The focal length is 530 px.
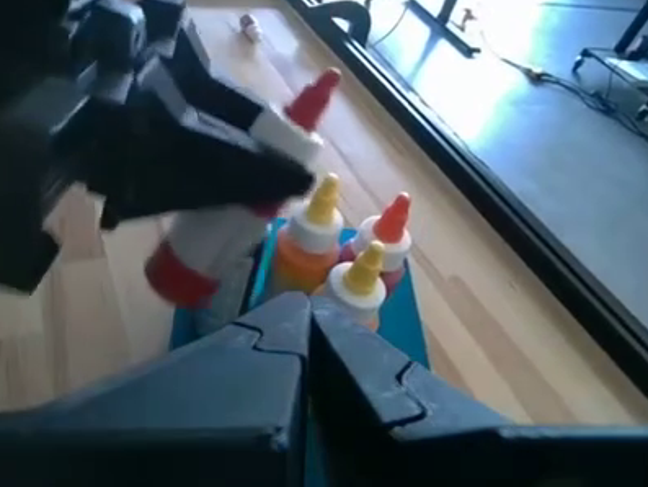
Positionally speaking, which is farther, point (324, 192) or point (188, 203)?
point (324, 192)

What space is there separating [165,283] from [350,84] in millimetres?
453

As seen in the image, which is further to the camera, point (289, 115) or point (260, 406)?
point (289, 115)

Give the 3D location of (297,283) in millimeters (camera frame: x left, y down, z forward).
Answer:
(15, 21, 285)

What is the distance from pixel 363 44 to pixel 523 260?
39.2 centimetres

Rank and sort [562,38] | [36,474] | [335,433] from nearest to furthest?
[36,474], [335,433], [562,38]

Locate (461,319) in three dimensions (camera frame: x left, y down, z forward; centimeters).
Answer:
(-9.7, 5.4, 39.9)

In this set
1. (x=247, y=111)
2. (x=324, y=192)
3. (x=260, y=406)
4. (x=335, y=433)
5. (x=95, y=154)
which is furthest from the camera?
(x=324, y=192)

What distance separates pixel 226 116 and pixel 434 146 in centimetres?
34.9

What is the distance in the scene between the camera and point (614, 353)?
1.351ft

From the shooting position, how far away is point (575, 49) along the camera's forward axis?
3644mm

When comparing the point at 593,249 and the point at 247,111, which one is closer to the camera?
the point at 247,111

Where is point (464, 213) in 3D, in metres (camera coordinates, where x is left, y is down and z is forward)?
(-0.123, -0.027, 0.490)

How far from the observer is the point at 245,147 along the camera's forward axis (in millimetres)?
192

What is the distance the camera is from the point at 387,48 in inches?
116.81

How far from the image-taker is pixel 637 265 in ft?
6.934

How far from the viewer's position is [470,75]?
2980 millimetres

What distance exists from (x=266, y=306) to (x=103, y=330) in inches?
9.49

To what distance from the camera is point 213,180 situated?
19.4cm

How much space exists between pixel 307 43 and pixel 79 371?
1.673 ft

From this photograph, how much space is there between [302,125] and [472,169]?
1.094 ft

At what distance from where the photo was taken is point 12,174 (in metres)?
0.120

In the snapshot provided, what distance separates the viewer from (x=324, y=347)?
0.087 m
